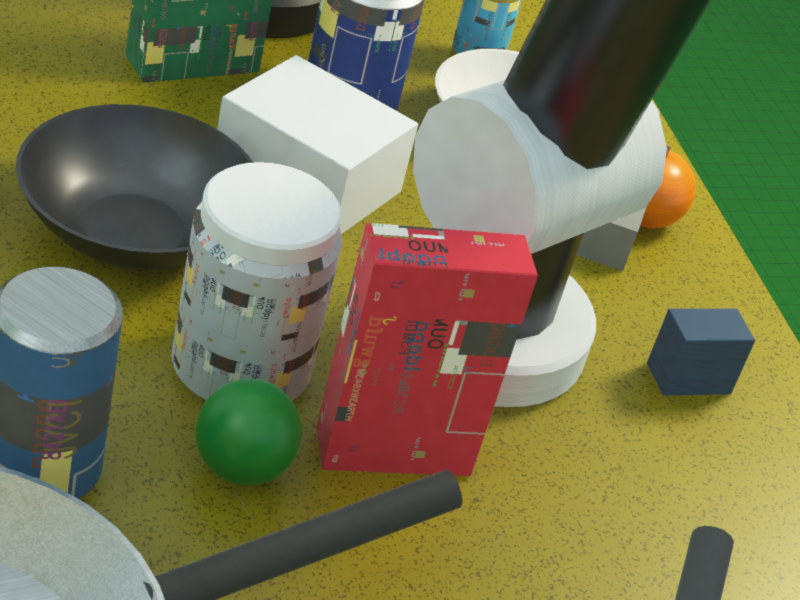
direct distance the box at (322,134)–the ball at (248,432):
11.2 inches.
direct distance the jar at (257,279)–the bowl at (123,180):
9.6 inches.
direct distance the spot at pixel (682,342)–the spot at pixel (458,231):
8.7 inches.
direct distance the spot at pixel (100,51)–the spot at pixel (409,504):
21.2 inches.
